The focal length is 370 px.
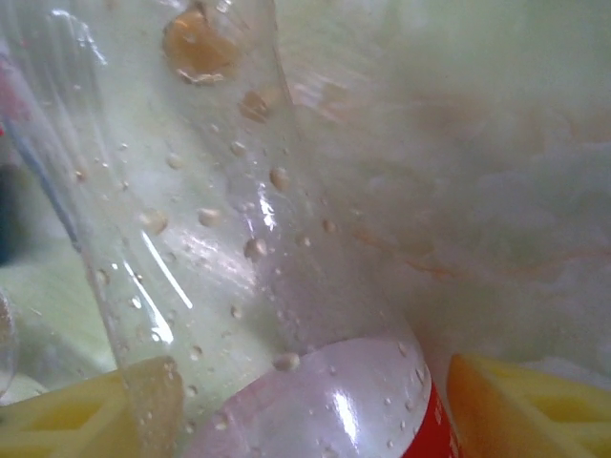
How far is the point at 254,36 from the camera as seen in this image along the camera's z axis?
0.324 ft

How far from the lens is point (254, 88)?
9.8 cm

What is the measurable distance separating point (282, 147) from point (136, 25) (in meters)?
0.053

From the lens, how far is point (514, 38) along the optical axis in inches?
3.35

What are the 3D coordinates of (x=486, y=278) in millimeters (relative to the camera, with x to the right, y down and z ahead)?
(46, 13, 96)

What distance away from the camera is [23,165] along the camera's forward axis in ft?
0.437

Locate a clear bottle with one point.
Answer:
(239, 277)

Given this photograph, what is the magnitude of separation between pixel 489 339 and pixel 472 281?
0.66 inches

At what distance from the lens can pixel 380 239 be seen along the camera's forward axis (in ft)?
0.336

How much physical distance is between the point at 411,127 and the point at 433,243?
0.101 feet

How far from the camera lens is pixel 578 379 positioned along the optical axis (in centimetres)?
9.5

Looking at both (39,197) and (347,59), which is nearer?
(347,59)

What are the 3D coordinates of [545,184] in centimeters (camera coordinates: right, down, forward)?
(5.7, -1.1, 8.9)

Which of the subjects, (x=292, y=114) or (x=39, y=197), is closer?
(x=292, y=114)

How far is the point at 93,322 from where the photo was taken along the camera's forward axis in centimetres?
13.8

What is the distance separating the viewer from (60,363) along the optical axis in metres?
0.147

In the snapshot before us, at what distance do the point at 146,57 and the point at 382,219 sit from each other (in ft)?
0.259
